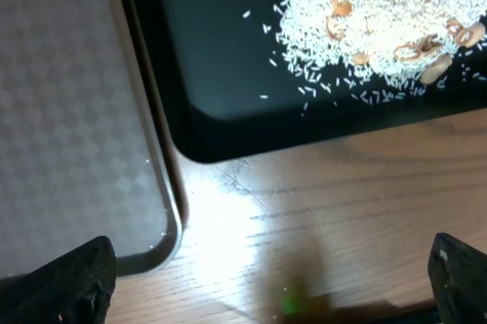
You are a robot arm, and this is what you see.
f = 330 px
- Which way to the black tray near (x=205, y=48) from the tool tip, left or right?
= left
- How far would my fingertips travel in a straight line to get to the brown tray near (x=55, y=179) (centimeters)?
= 25.3
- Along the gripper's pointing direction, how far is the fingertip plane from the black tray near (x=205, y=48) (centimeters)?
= 18.9
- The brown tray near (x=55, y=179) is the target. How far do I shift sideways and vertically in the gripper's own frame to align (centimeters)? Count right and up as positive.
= [-17.7, -7.2]
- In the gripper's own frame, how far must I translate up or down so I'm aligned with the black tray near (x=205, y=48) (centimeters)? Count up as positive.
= 3.1
